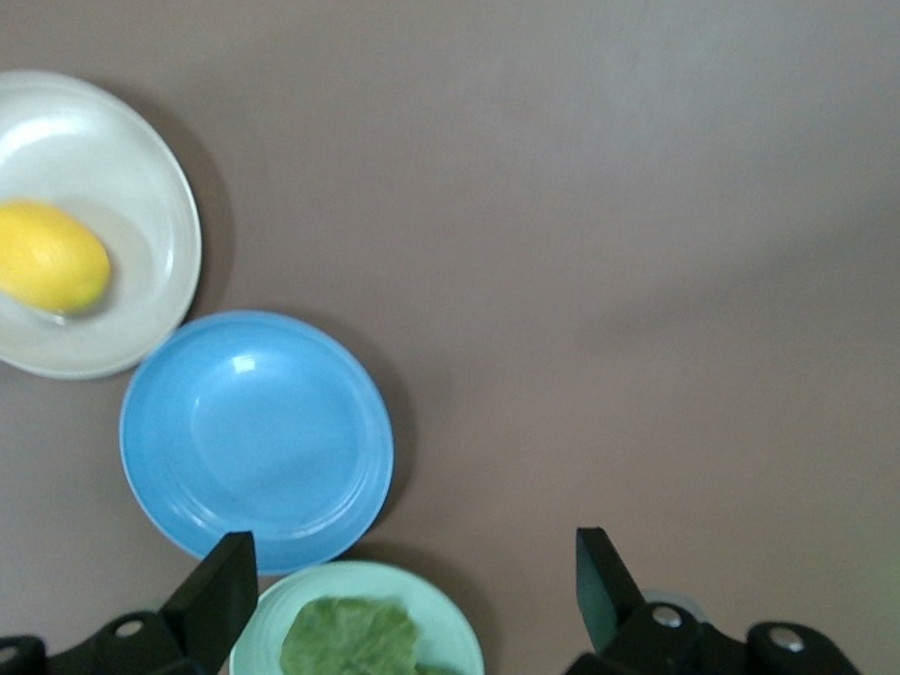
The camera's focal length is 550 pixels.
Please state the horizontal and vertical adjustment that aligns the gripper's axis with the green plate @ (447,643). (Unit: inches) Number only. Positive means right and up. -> (0.3, -8.2)
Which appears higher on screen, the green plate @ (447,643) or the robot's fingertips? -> the robot's fingertips
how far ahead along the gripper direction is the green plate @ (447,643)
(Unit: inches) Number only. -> 9.4
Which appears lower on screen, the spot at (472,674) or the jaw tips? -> the spot at (472,674)
